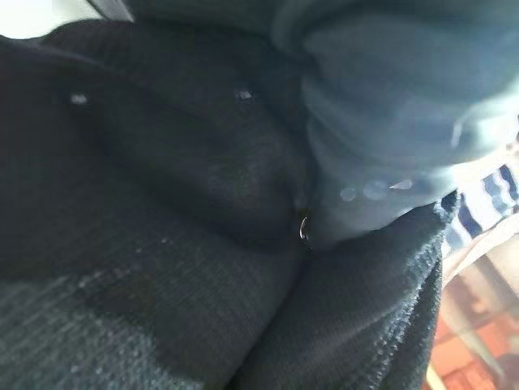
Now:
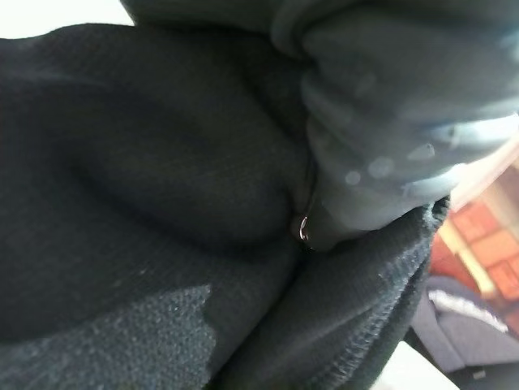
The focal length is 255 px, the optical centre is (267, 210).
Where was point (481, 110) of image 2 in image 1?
moved
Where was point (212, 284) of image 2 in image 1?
moved
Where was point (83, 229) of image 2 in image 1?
moved
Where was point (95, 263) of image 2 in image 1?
moved
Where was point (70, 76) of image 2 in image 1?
moved
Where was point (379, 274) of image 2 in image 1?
moved
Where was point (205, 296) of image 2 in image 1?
moved
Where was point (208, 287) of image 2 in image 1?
moved
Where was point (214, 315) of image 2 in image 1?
moved
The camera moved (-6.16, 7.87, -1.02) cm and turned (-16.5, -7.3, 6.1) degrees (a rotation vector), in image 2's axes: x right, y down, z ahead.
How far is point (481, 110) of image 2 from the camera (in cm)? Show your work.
Match in image 1: it moved, so can't triangulate
Depth: about 5.6 cm
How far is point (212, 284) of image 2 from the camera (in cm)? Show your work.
Match in image 1: it moved, so can't triangulate
Depth: about 6.3 cm
